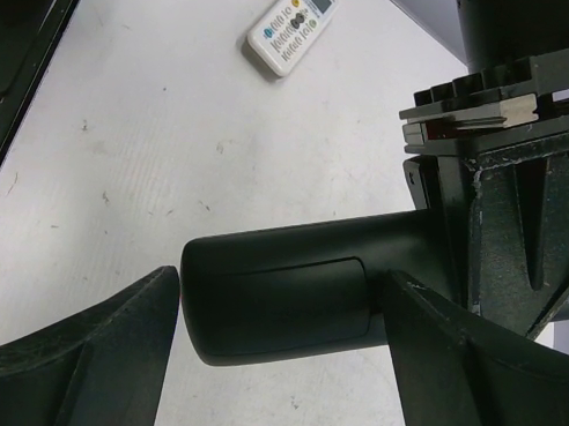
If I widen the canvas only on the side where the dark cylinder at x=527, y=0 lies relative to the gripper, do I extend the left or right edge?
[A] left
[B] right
[B] right
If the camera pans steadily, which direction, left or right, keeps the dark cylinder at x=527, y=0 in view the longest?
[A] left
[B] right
[B] right
